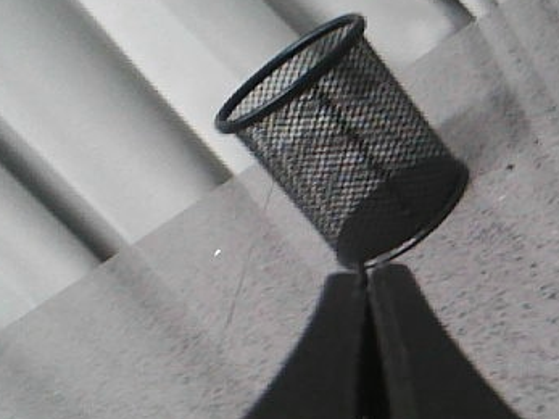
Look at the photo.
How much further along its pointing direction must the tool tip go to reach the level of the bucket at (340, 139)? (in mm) 229 millimetres.
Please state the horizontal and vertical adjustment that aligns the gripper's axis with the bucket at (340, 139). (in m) Left 0.011 metres, down 0.063 metres.
